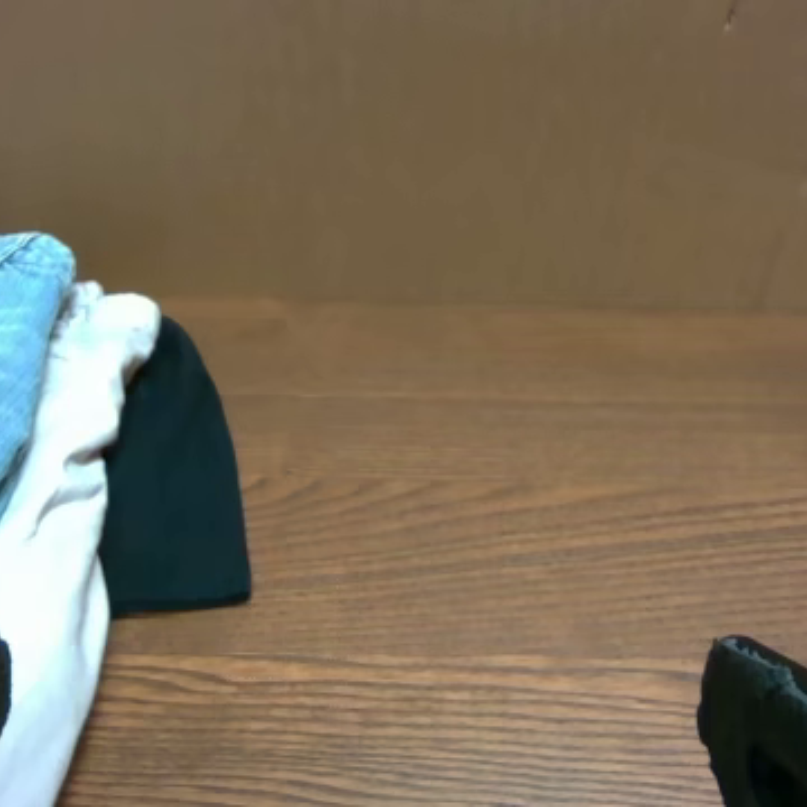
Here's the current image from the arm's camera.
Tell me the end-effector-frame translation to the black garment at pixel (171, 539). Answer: left: 0.088 meters, down: 0.132 meters, forward: 0.206 meters
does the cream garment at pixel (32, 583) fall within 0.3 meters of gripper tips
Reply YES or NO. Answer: YES
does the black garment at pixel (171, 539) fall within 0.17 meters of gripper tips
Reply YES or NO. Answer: NO
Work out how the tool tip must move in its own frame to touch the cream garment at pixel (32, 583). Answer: left: 0.123 meters, down: 0.107 meters, forward: 0.144 meters
